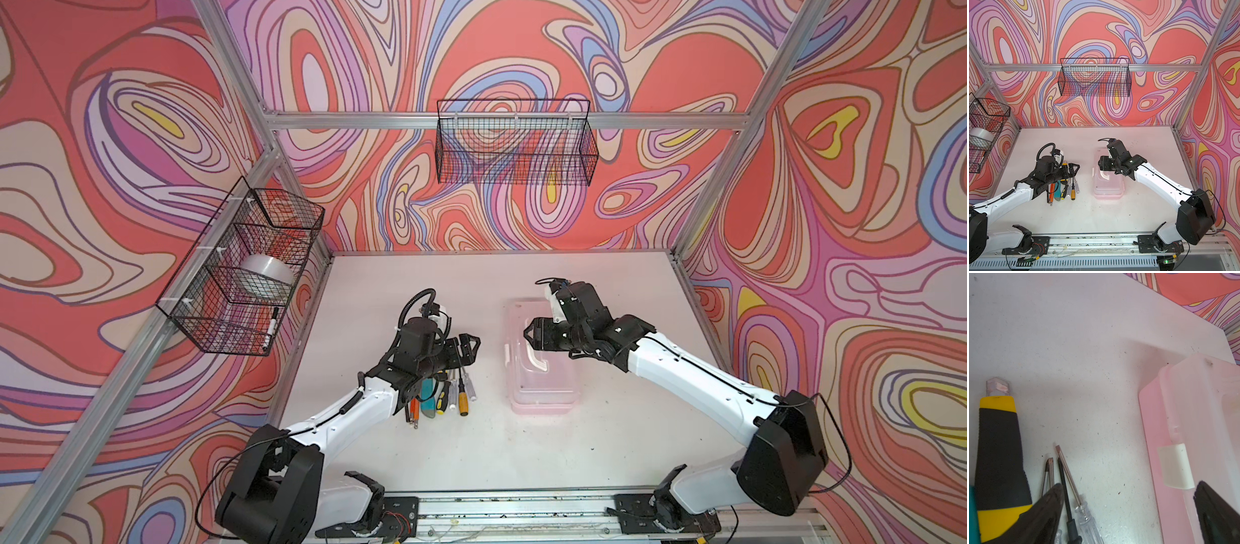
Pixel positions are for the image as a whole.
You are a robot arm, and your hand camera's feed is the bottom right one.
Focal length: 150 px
the white latch near column 1175, row 465 depth	17 centimetres.
farther object (the yellow-black knife near column 999, row 456 | the spot at pixel column 1011, row 290)	The spot at pixel column 1011, row 290.
nearer the camera, the spot at pixel column 1235, row 494 or the spot at pixel column 1195, row 333	The spot at pixel column 1235, row 494.
